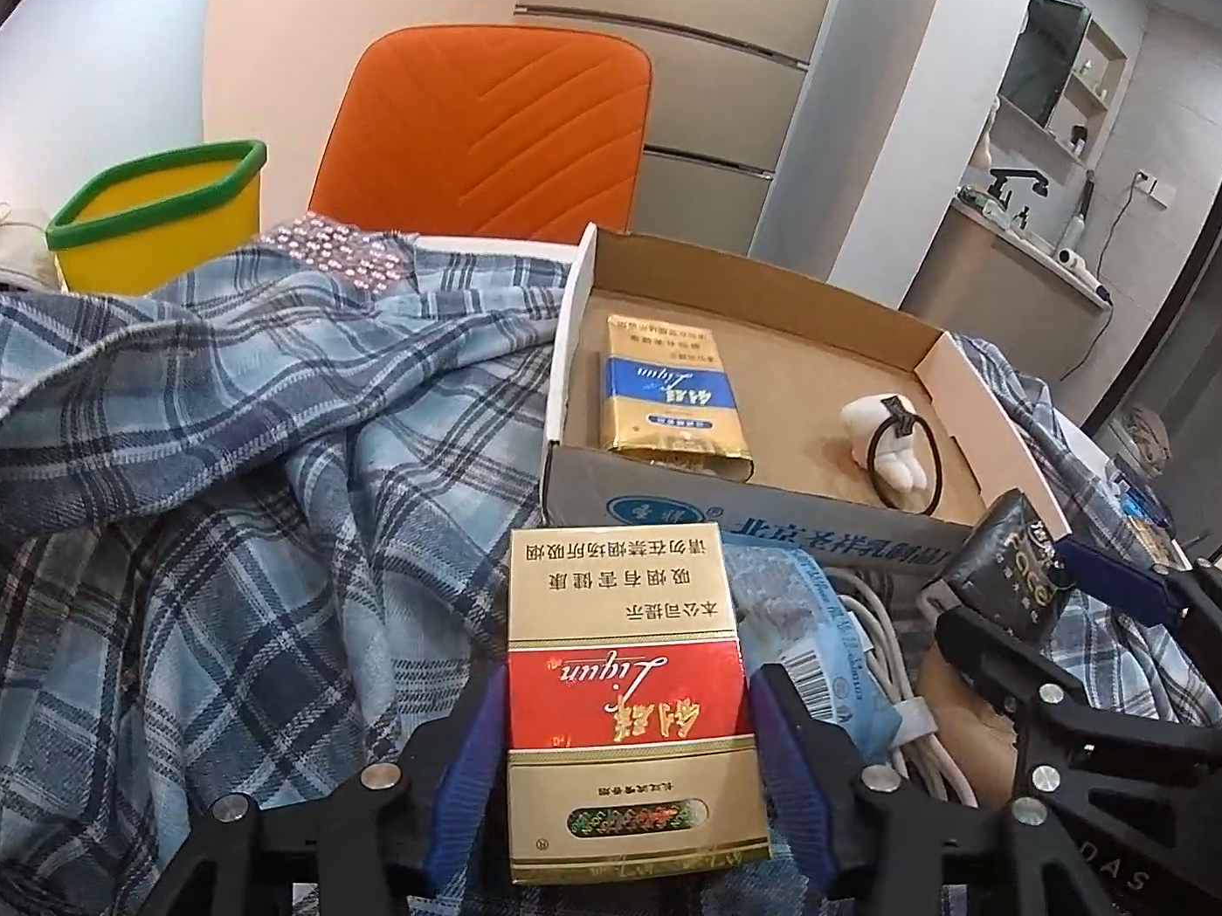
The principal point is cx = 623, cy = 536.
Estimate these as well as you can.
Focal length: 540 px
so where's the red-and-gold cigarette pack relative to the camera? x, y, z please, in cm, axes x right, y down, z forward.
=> (0.2, 4.7, 10.5)
